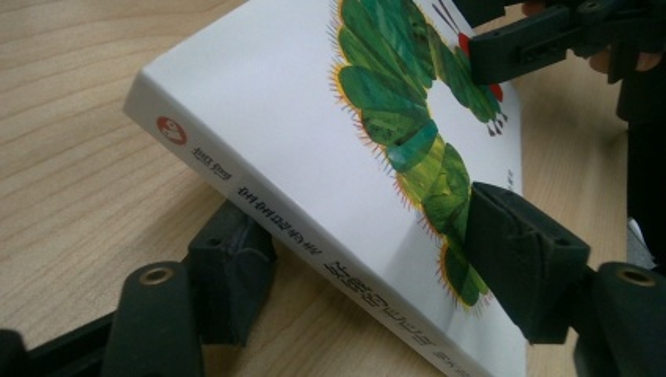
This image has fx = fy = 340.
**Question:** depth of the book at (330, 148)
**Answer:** Approximately 2.9 in.

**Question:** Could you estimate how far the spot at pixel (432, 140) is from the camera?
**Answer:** Approximately 4.0 in.

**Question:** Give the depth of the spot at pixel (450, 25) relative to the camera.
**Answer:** Approximately 6.6 in.

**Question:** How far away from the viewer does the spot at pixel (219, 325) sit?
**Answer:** Approximately 2.6 in.

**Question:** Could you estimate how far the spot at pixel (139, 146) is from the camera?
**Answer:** Approximately 4.4 in.

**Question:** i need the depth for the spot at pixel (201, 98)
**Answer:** Approximately 2.4 in.

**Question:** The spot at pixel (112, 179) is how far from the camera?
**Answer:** Approximately 4.0 in.

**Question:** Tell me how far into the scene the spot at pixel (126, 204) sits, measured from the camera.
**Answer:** Approximately 3.9 in.

